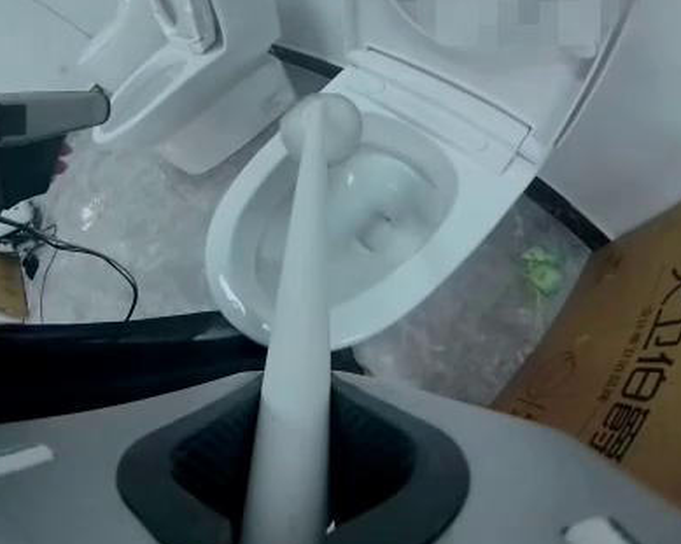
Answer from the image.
What's the distance between the spot at (114, 223) and the spot at (212, 191)?
A: 55.9 cm
B: 89.7 cm
A
What's the distance between the spot at (352, 317) and the spot at (431, 200)?
A: 18.0 cm
B: 29.6 cm
C: 6.6 cm
D: 10.9 cm
B
What's the distance between the spot at (98, 111) and the spot at (258, 30)?
A: 153.6 cm
B: 39.1 cm
C: 77.5 cm
C
By how much does the camera's distance to the spot at (114, 223) exceed its distance to the spot at (258, 30)?
A: 23.8 cm
B: 37.2 cm
B
Report the depth difference of the spot at (212, 191) with respect to the spot at (98, 111).
A: 275.2 cm
B: 80.5 cm
C: 182.7 cm
D: 121.3 cm
B
Give the depth of the spot at (352, 317) relative to the camera.
A: 23.1 cm
B: 33.0 cm
B
The spot at (431, 200) or the spot at (93, 181): which one is farther away from the camera?
A: the spot at (93, 181)
B: the spot at (431, 200)
A
